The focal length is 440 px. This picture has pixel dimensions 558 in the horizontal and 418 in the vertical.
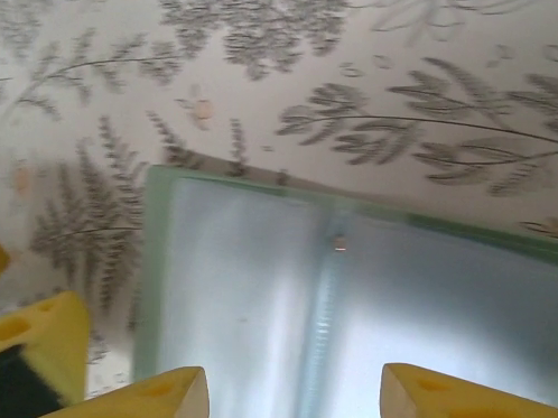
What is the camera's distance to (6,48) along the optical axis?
0.767 feet

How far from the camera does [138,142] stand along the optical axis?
0.625ft

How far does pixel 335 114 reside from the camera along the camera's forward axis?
14.6 cm

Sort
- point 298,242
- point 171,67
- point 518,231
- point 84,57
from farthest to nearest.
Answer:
point 84,57 → point 171,67 → point 298,242 → point 518,231

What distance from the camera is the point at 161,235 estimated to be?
18.7 cm

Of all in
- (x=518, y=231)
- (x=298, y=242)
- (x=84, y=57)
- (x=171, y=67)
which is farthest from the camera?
(x=84, y=57)

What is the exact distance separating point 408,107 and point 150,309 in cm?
13.6

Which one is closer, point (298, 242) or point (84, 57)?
point (298, 242)

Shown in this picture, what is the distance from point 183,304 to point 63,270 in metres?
0.079

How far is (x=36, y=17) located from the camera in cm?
22.0

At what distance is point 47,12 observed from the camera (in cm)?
21.5

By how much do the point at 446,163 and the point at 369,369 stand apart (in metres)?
0.071

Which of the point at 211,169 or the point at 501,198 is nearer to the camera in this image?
the point at 501,198

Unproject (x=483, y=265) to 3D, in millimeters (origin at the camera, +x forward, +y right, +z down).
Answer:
(126, 60, 16)

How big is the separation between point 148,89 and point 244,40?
5.0 centimetres

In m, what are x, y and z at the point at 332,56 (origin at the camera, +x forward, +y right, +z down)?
(0.145, 0.018, -0.050)

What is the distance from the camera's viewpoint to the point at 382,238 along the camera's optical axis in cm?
14.0

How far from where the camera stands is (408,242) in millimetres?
136

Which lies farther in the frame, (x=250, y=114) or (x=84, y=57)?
(x=84, y=57)

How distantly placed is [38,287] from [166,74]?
0.448 ft

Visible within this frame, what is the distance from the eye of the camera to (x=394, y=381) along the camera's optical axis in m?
0.080

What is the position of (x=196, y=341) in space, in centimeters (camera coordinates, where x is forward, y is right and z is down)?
(18.1, -3.4, 5.5)
